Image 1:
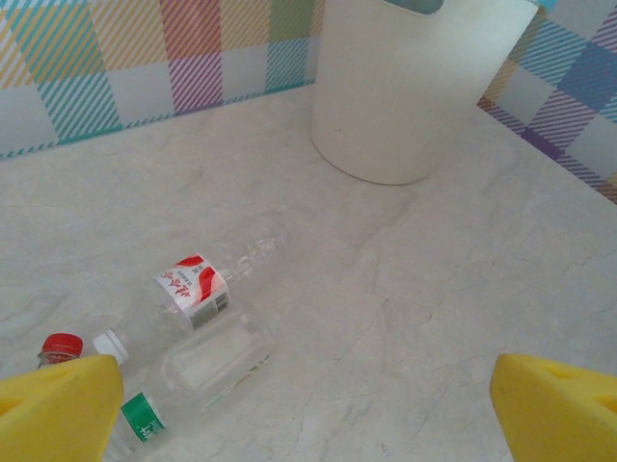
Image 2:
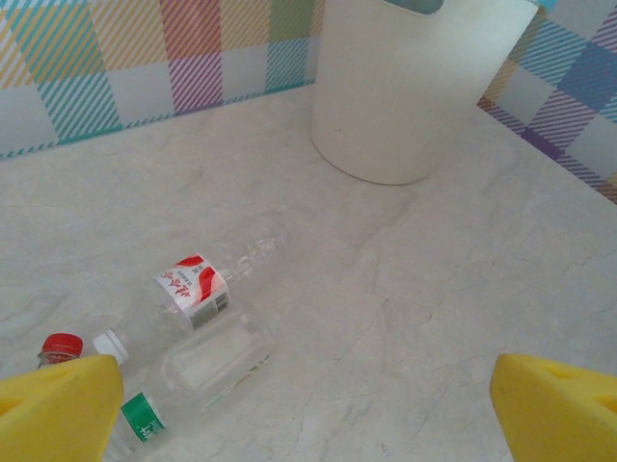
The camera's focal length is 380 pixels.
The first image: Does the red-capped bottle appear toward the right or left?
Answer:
left
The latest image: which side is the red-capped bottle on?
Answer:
left
